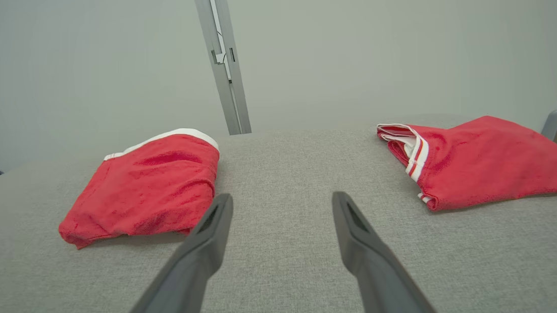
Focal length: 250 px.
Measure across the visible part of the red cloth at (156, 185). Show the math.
Real span ~ 17.1 cm
Endpoints: (79, 196), (215, 177)
Span in pixels = sqrt((215 - 79)**2 + (196 - 177)**2) = 137 px
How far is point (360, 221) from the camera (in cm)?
9.0
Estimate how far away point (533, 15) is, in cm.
58.5
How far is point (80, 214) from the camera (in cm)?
26.3
